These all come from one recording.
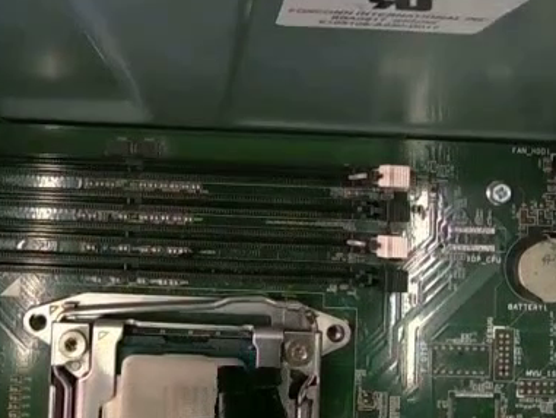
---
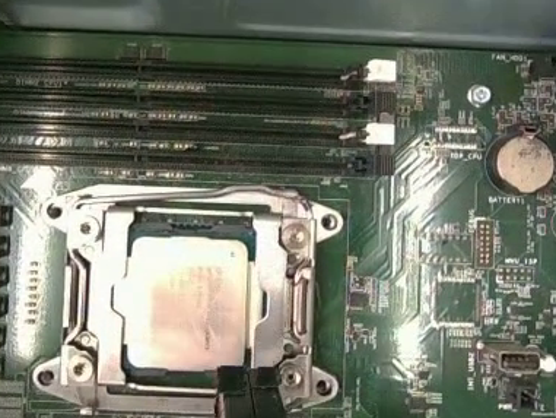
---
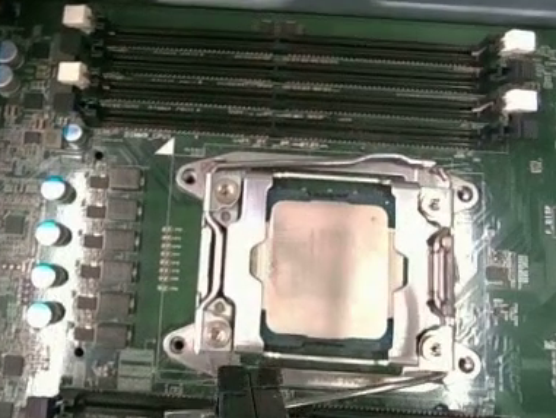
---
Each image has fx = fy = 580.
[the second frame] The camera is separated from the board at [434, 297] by 20.9 cm.
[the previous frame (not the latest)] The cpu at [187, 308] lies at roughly 18.9 cm from the camera.
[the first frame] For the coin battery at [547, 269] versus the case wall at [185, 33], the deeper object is the coin battery.
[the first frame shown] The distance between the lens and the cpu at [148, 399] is 17.5 cm.
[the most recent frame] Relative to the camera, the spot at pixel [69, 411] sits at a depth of 17.7 cm.
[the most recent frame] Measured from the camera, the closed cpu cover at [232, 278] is 18.9 cm away.
